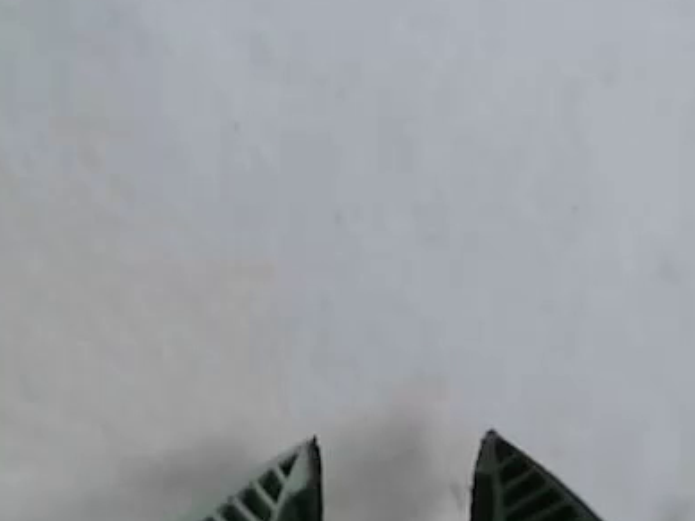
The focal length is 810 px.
- What distance separates the surface at (x=409, y=305) from the surface at (x=681, y=269)?
- around 4.7 cm
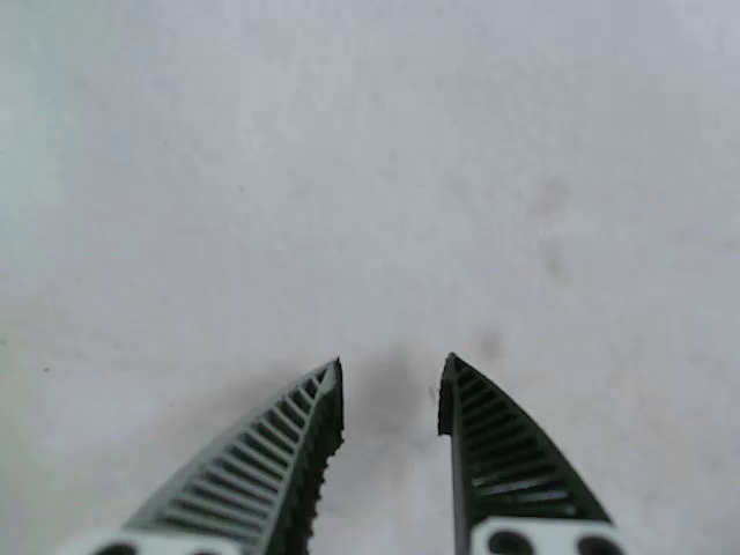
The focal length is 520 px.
- What distance separates the surface at (x=553, y=338) from the surface at (x=397, y=496)?
- around 5.8 cm
